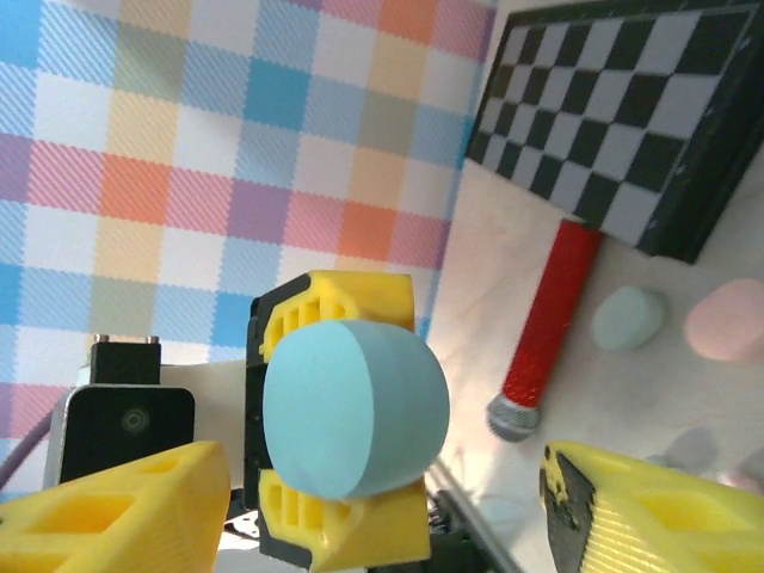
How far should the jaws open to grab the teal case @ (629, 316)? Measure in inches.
2.4 in.

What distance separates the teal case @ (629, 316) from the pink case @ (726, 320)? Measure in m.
0.076 m.

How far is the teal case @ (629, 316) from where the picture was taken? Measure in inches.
14.4 in.

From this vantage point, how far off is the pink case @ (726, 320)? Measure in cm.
29.2 cm.

